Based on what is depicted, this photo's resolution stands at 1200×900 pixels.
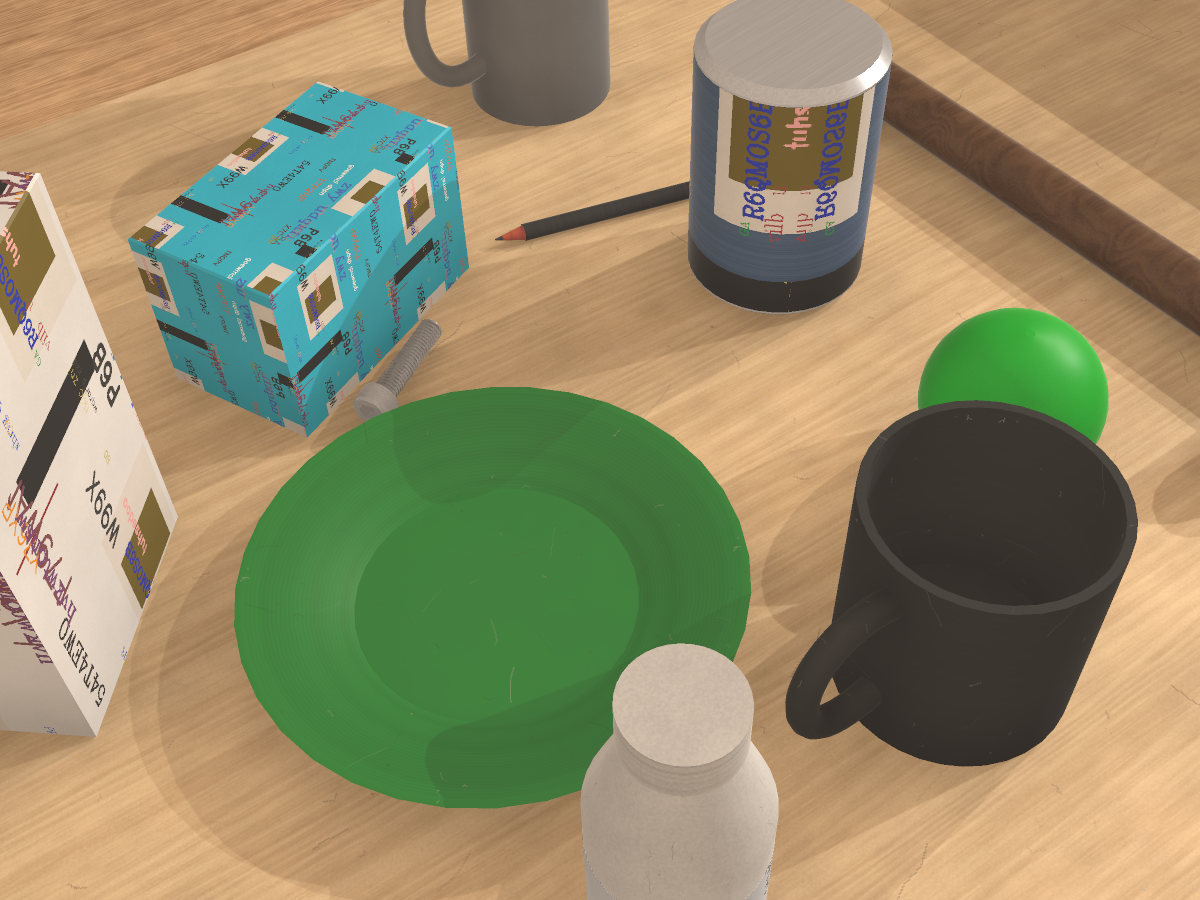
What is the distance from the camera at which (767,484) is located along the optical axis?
52.6 cm

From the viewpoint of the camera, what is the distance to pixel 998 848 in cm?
42.9

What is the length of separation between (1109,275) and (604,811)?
0.38 metres

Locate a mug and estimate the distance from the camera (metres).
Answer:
(978, 539), 0.481 metres

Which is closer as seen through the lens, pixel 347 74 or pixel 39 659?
pixel 39 659

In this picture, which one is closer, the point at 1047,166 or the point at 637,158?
the point at 1047,166

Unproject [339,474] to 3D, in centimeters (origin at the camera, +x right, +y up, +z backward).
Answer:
(-9.5, -0.9, -51.4)

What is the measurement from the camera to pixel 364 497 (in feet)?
1.68

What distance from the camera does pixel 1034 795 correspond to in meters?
0.44

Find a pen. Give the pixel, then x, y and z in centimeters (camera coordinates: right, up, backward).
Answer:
(598, 213), at (-0.1, 10.4, -62.2)

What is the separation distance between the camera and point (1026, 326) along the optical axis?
19.06 inches

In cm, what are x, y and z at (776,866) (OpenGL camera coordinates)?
(5.3, -12.6, -42.7)

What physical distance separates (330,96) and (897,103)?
0.848ft

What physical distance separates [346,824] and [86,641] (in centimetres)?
10.2

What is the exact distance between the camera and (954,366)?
0.49 meters

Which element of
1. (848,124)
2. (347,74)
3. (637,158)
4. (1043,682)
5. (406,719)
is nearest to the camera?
(1043,682)

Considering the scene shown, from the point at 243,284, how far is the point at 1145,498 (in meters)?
0.34

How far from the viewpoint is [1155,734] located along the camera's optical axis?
453 millimetres

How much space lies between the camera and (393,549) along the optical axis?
50.5 cm
